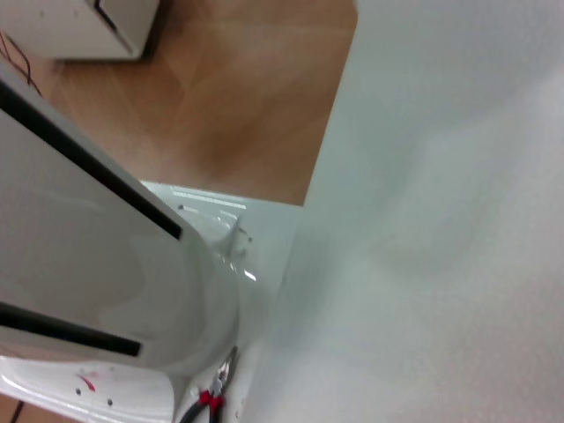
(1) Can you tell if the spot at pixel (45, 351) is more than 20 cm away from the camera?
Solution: yes
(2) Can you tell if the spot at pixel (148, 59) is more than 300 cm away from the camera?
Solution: no
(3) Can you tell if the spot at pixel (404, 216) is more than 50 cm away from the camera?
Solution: no
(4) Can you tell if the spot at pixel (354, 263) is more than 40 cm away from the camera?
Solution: no
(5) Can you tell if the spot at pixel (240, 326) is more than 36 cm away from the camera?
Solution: yes
